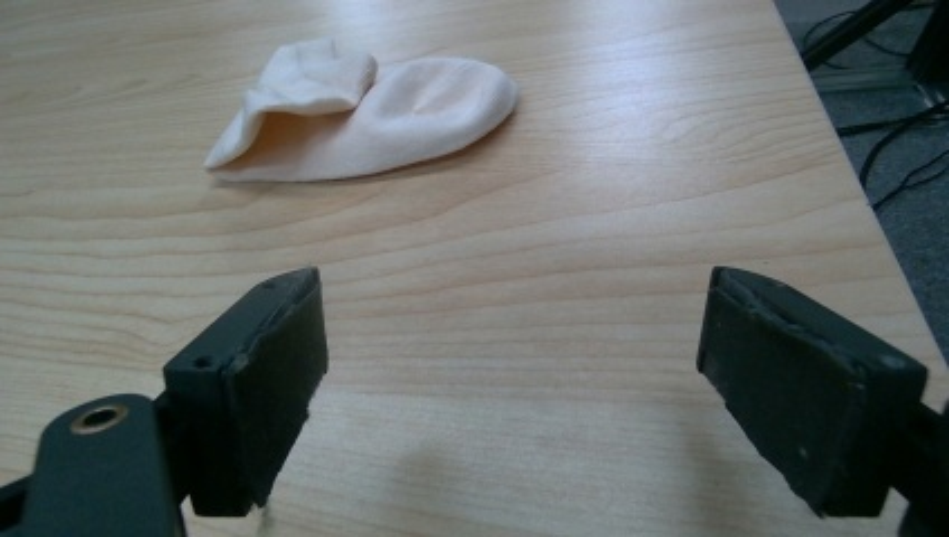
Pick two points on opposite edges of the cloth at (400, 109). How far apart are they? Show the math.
Actual size: about 11.2 cm
Edges: (242, 109), (511, 109)
Size in pixels = 511 - 242 = 269 px
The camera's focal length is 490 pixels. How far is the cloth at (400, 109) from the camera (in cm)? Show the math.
Depth = focal length * actual size / size in pixels = 490 * 11.2 / 269 = 20.4 cm
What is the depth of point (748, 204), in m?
0.14
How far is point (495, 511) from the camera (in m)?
0.10
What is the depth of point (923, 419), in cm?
6.0
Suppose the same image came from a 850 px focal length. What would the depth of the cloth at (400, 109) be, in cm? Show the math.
Depth = focal length * actual size / size in pixels = 850 * 11.2 / 269 = 35.4 cm
